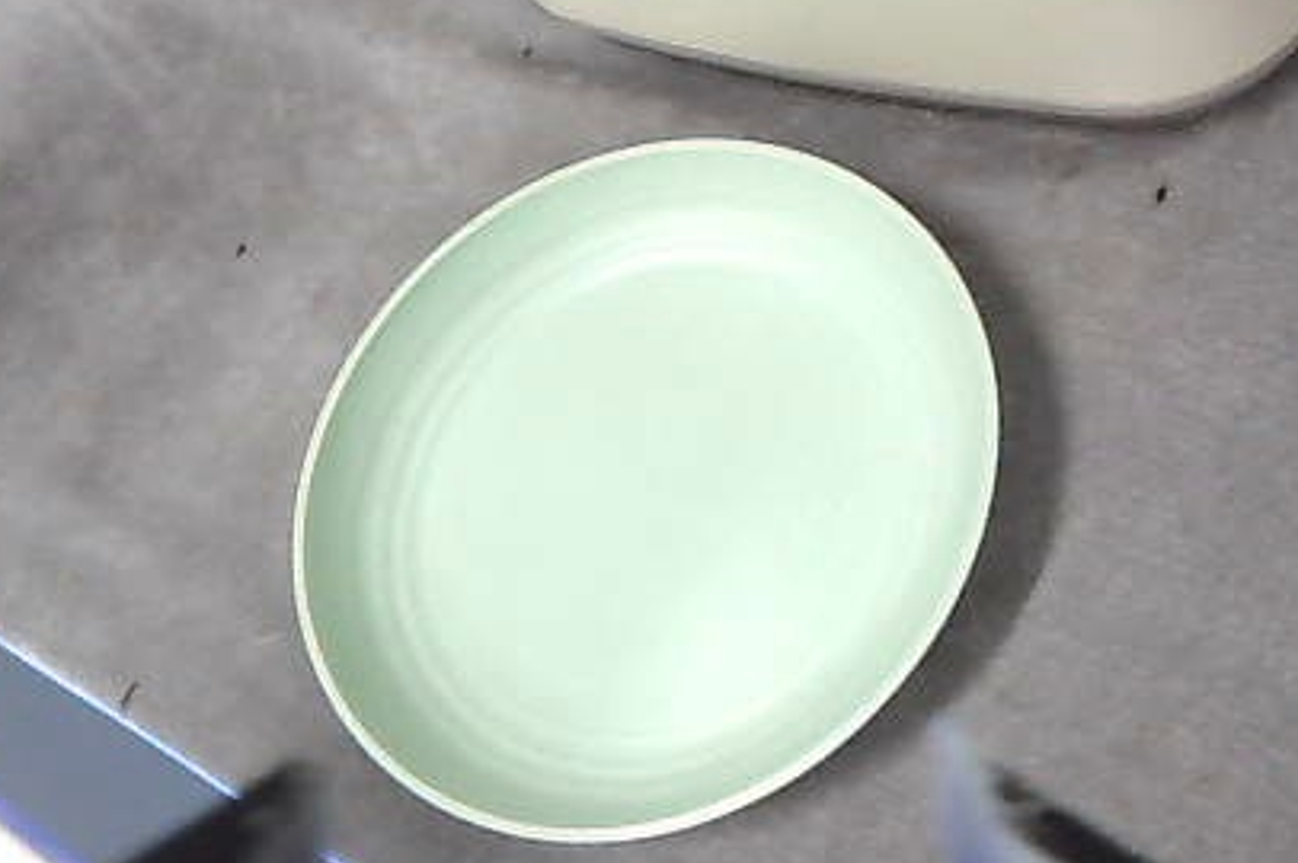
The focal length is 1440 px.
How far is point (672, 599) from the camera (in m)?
0.38
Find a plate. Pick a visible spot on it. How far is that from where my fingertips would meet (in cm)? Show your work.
Where the fingertips would meet: pixel (644, 791), depth ≈ 13.4 cm
Plate: pixel (650, 481), depth ≈ 39.2 cm
Forward = object depth − fingertip depth = 39.2 − 13.4 = 25.8 cm
Right of the fingertips ≈ 0.1 cm
Down from the fingertips ≈ -3.5 cm
Straight-line distance = √(forward² + right² + down²) = √(25.8² + 0.1² + (-3.5)²) = 26.0 cm
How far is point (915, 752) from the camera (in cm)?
34.3
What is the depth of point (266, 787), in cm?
11.9
